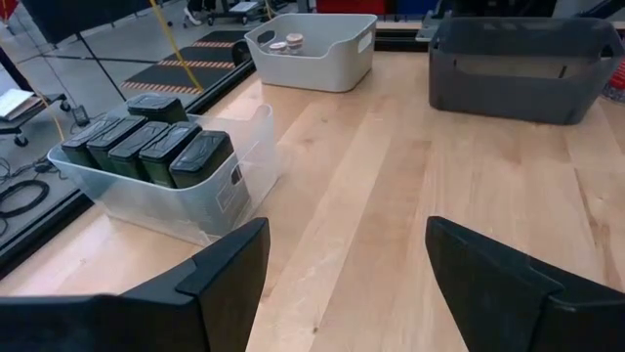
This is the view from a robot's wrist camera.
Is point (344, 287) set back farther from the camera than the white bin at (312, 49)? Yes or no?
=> no
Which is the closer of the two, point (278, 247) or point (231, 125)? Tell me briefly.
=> Point (278, 247), I think.
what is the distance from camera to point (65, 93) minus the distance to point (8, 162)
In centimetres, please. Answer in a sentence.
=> It's 72.0 centimeters deeper.
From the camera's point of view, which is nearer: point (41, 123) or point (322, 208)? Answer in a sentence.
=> It's point (322, 208).
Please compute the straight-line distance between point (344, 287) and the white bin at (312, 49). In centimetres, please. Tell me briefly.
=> Approximately 47.7 centimeters.
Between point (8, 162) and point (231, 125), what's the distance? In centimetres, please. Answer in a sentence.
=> The distance is about 275.5 centimeters.
